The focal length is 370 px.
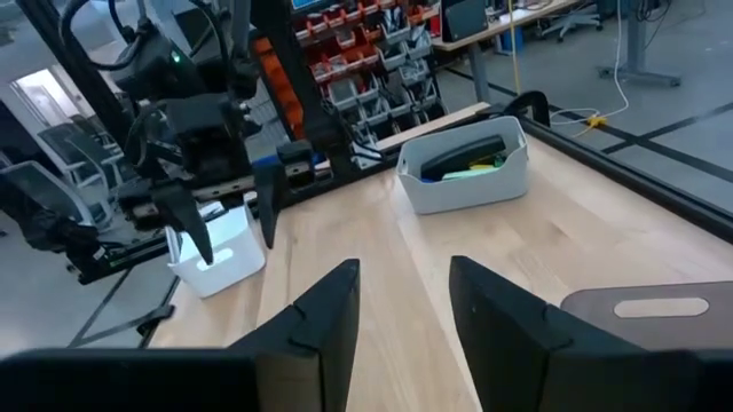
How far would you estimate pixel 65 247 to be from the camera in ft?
2.524

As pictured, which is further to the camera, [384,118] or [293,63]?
[384,118]

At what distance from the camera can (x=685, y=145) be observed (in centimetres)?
190.7

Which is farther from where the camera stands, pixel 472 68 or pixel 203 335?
pixel 472 68

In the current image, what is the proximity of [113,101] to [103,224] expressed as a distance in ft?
10.113

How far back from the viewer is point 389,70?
228.9cm

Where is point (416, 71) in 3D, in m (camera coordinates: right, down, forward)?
(0.298, -0.846, 2.296)

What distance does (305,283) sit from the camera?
555mm

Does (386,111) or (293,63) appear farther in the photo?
(386,111)

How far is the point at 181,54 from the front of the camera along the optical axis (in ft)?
1.193

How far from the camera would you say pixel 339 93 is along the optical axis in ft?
7.738

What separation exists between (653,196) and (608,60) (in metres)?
3.595

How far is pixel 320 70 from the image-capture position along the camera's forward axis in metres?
2.325

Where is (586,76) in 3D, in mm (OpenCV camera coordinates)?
(1864, -1122, 3127)

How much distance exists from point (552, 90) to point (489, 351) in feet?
11.714

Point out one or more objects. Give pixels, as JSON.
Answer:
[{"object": "pale bin", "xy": [464, 172]}]

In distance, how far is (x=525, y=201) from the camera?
1.777ft

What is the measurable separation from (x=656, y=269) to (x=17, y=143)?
17.381 feet
